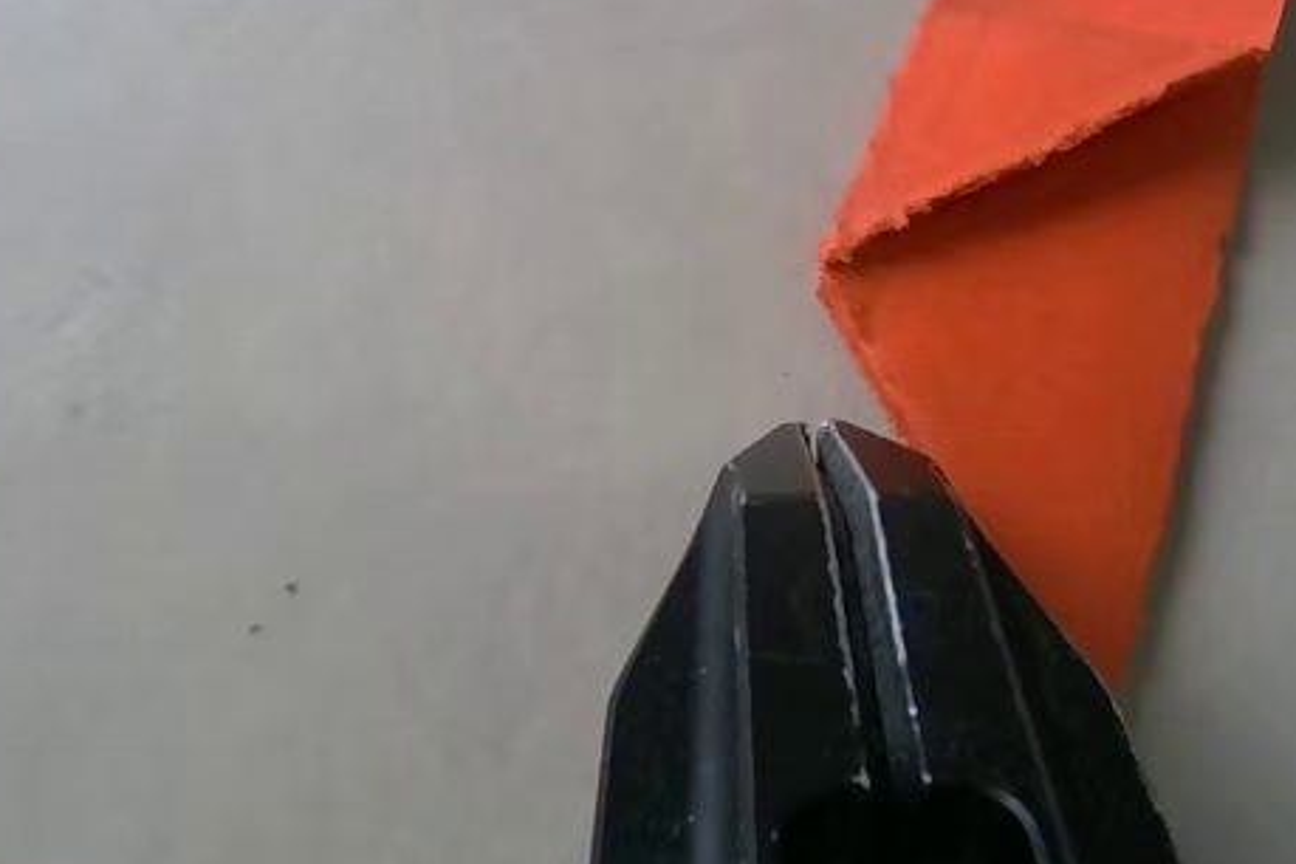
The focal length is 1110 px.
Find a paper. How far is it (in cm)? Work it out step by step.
Pixel: (1040, 210)
Edge pixels: (882, 117), (1237, 201)
Span in the image = √((1237 − 882)² + (201 − 117)²) = 365 px
True span ≈ 3.8 cm
Depth = focal length × true span / span in the image = 1110 × 3.8 / 365 = 11.6 cm
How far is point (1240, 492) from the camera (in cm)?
10.5
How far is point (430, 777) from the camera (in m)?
0.098
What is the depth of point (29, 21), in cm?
14.6
